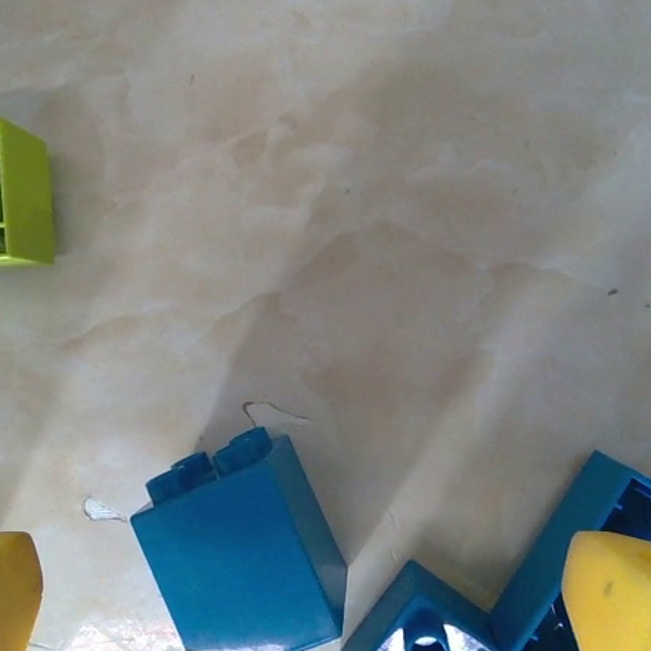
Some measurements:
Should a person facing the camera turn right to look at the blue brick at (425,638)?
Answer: no
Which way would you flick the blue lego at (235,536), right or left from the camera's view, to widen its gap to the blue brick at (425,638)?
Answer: left
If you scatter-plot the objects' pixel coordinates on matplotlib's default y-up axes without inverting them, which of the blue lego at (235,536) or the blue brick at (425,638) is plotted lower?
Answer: the blue lego
